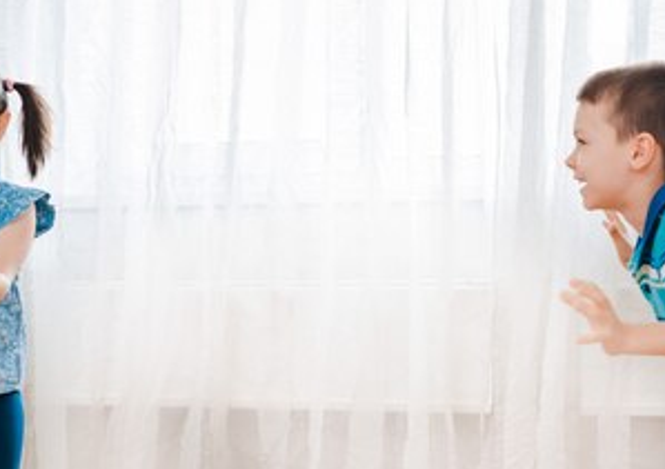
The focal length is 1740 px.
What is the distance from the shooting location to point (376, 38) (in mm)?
3481

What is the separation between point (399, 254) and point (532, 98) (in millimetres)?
404

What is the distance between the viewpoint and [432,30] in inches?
136

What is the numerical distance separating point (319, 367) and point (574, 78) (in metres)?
0.76

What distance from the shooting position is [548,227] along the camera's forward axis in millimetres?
3391

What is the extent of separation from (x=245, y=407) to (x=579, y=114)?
1447mm

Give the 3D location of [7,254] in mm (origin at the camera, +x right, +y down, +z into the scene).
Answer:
(-484, 29, 2579)

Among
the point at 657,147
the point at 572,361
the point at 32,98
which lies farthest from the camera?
the point at 572,361

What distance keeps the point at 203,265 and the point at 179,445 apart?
0.41 meters

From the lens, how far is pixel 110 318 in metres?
3.64

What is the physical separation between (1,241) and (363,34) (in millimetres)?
1139

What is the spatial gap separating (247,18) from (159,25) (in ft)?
0.63

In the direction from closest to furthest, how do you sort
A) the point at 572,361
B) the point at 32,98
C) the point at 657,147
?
the point at 657,147, the point at 32,98, the point at 572,361

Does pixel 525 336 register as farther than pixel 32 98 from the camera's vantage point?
Yes

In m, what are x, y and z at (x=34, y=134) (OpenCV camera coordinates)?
(-0.46, -0.15, 2.67)

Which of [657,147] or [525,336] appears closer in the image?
[657,147]

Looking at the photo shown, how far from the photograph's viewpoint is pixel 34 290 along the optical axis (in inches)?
144

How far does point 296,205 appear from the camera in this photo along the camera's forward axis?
354 centimetres

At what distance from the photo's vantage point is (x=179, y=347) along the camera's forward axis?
11.8 ft

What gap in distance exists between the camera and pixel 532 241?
341 centimetres

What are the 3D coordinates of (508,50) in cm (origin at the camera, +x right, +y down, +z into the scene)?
(34, -36, 341)

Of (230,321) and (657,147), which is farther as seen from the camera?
(230,321)

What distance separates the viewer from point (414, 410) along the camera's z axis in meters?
3.43
